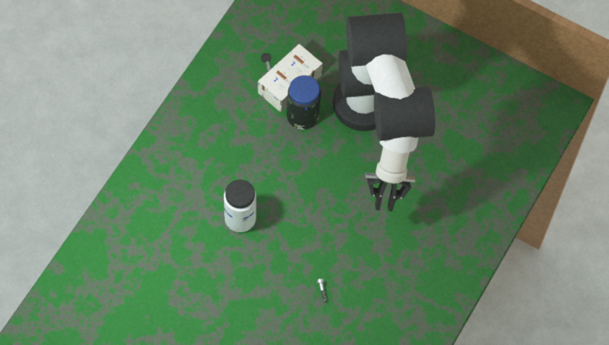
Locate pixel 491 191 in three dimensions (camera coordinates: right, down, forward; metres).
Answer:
(0.407, 0.041, 3.674)

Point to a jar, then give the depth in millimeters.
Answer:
(240, 205), 3494 millimeters

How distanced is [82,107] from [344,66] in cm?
133.5

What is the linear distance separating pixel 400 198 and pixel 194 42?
4.727 ft

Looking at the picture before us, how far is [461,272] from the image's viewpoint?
3.59m

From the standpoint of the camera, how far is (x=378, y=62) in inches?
133.06

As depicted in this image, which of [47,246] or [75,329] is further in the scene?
[47,246]

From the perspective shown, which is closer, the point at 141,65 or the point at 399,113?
the point at 399,113

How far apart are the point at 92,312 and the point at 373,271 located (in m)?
0.60

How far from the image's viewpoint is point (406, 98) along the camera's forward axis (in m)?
3.38

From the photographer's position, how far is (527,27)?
3.69m

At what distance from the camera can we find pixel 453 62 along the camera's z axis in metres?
3.81

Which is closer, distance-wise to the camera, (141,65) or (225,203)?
(225,203)

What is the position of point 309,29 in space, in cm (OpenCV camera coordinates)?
(1.2, -32.5, 383.5)

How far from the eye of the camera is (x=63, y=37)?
4.79 m

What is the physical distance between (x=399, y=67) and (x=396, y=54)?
0.03 meters

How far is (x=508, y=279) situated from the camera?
4.52 metres

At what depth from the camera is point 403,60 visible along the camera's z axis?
3.40m
